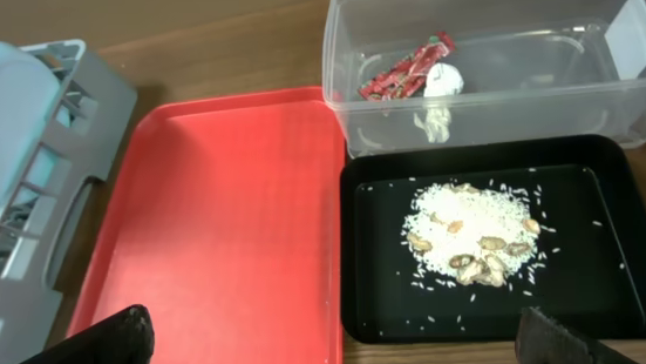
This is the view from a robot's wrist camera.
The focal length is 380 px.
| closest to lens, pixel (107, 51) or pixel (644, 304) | Pixel (644, 304). |
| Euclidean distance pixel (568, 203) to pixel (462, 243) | 4.5 inches. |
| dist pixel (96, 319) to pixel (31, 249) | 4.2 inches. |
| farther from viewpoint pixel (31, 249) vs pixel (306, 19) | Pixel (306, 19). |
